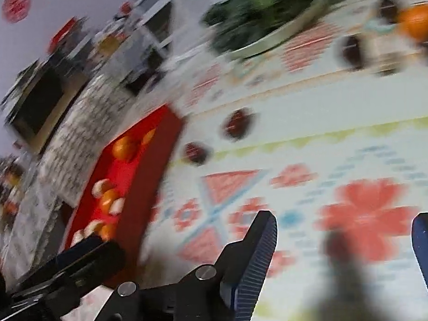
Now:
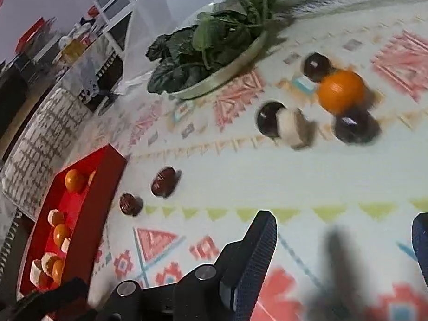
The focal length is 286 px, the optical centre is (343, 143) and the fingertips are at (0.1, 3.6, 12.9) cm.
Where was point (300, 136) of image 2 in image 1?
[387, 62]
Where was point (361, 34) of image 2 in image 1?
out of view
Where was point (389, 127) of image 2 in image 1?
out of view
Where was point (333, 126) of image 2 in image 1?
[416, 54]
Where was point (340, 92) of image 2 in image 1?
[423, 21]
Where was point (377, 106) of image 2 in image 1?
out of view
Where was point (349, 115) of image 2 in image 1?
out of view
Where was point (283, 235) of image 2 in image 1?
[383, 147]
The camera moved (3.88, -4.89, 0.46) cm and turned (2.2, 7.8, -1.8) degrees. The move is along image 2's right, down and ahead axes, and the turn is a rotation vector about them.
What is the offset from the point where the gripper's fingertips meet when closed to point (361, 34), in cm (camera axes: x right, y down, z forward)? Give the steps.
Same point in image 1: out of view, so can't triangulate
Estimated depth: about 30.6 cm
Right of the camera: about 2.1 cm
Down from the camera: about -12.4 cm
Offset = (right, down, depth) - fingertips = (2.1, -12.4, 30.6) - (0.1, 3.6, 12.9) = (2.0, -16.0, 17.7) cm
If I closed now, would that point be between the fingertips? no
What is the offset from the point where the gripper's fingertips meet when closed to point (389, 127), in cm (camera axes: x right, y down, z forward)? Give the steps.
Same point in image 1: out of view, so can't triangulate
Estimated depth: about 20.5 cm
Right of the camera = (x - centre x) * depth / focal length = (389 - 343) * 20.5 / 286 = 3.3 cm
Down from the camera = (y - centre y) * depth / focal length = (127 - 143) * 20.5 / 286 = -1.1 cm
Offset = (right, down, depth) - fingertips = (3.3, -1.1, 20.5) - (0.1, 3.6, 12.9) = (3.2, -4.7, 7.6) cm
If I closed now, would that point be between the fingertips? no
